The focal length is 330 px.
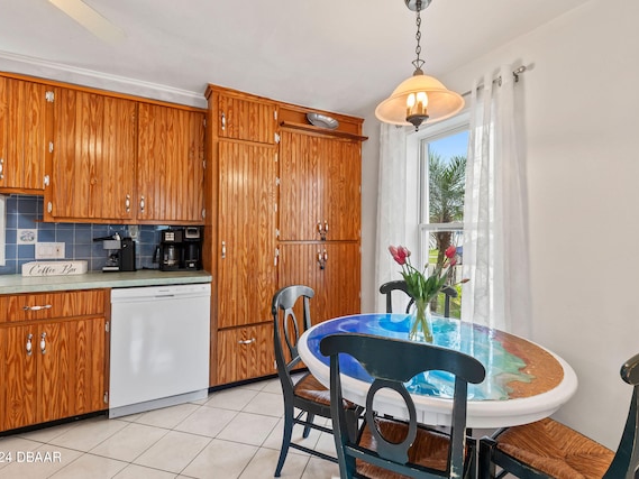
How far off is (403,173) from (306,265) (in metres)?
1.23

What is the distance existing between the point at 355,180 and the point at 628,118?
216 cm

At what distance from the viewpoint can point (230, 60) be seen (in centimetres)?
230

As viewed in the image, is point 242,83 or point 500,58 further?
point 242,83

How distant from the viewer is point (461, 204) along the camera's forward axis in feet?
8.37

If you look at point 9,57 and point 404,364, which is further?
point 9,57

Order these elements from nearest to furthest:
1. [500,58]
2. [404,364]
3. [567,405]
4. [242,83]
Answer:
[404,364]
[567,405]
[500,58]
[242,83]

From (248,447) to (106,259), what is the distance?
77.6 inches

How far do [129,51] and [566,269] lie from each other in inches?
119

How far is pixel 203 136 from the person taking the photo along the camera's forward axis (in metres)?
2.93

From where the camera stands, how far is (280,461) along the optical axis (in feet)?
5.82

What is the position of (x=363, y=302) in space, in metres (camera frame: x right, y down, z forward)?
(0.46, 0.65, 3.36)

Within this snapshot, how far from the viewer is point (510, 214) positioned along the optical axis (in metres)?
1.92

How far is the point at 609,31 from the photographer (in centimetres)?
155

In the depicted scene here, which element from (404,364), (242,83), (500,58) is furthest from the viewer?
(242,83)

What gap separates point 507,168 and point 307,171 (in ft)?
5.67

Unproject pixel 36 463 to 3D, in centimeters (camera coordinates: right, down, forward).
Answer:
(-161, 128, 191)

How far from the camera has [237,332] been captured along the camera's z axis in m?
2.78

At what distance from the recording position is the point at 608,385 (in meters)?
1.53

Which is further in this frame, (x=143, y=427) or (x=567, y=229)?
(x=143, y=427)

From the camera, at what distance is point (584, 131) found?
64.8 inches

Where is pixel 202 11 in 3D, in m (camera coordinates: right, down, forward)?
(-0.63, -1.25, 1.80)

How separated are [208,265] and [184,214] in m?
0.49
